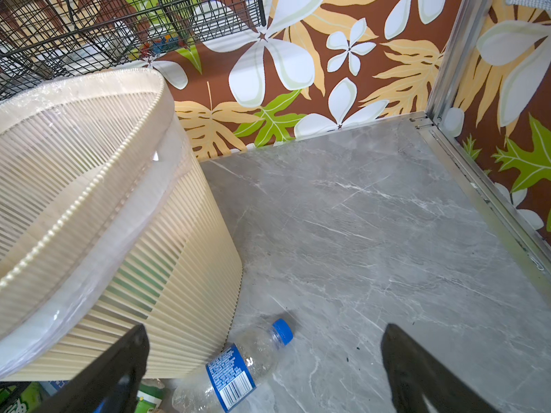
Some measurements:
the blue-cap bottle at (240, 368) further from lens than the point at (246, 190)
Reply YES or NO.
NO
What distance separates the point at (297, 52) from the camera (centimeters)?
Roughly 47.0 cm from the viewpoint.
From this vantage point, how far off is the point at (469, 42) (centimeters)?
Maybe 46.5 cm.
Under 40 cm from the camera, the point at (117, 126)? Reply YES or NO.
YES
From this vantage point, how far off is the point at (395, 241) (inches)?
I'd say 15.4 in.
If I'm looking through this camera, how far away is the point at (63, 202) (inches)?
11.8 in.
